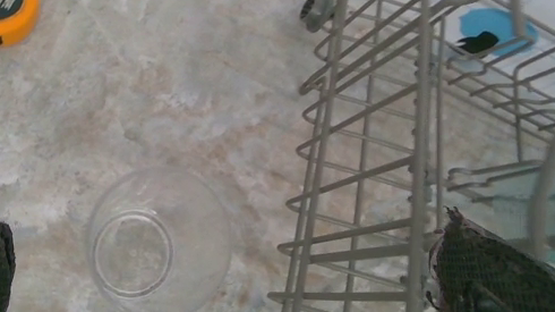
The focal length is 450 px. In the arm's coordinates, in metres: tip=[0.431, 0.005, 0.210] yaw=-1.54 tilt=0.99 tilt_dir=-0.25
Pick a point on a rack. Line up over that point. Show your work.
Rack: at (399, 112)
Spot straight below the gripper: (93, 286)
Offset right in the picture ≈ 0.250 m
Offset up in the picture ≈ 0.146 m
Picture right, in the arm's axes = (cos(yaw), sin(yaw)) = (cos(-1.54), sin(-1.54)) = (0.031, -1.000)
Picture up, in the arm's axes = (-sin(yaw), cos(yaw)) = (1.000, 0.031)
Move = offset right · picture right + offset up · picture up = 0.250 · (0.031, -1.000) + 0.146 · (1.000, 0.031) = (0.154, -0.245) m
Target = tip + move = (0.431, 0.005) + (0.154, -0.245) = (0.585, -0.240) m
Length of the move = √(0.154² + (-0.245)²) = 0.289 m
Lined up before the move (within 0.02 m)? 0.289 ≥ 0.02, so no
